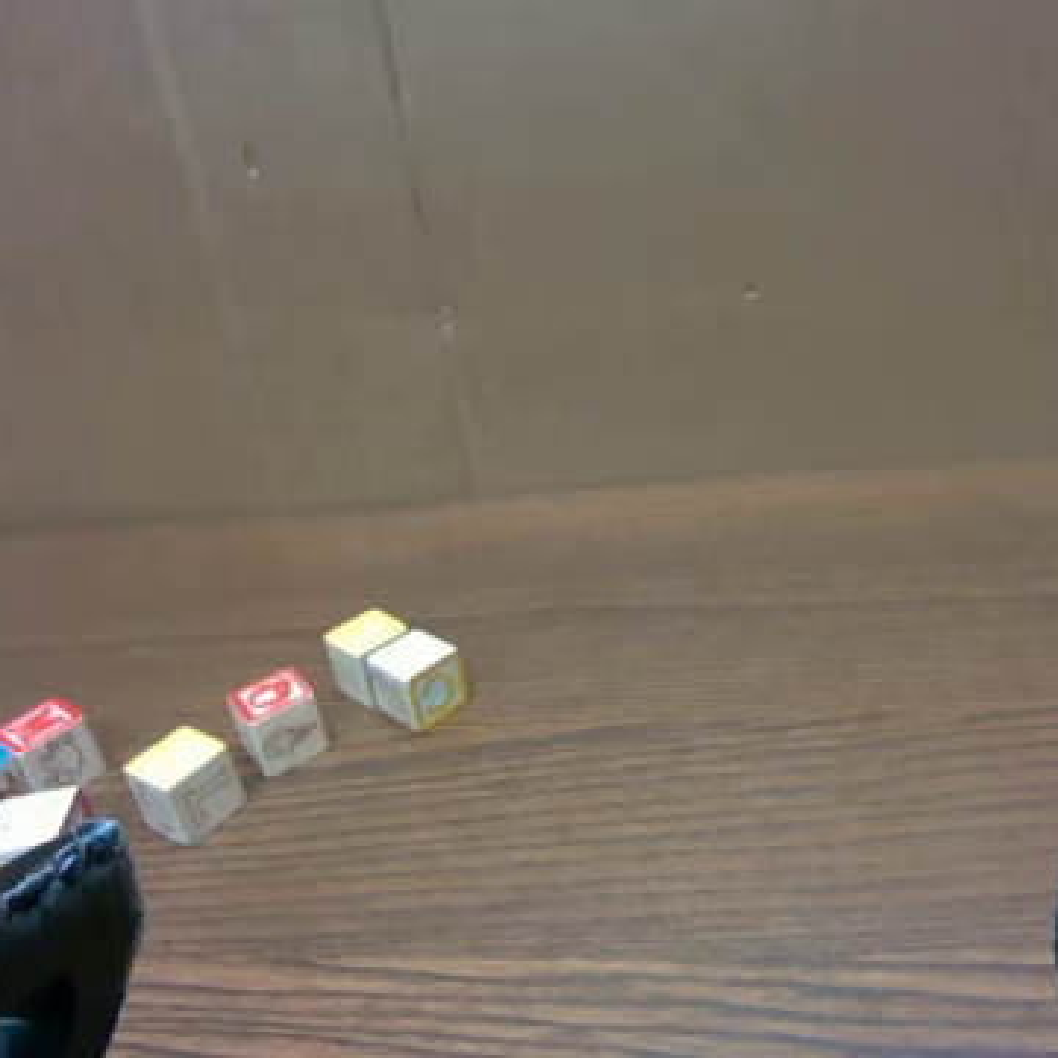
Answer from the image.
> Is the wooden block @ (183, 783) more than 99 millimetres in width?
No
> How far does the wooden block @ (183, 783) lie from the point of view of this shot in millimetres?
367 millimetres
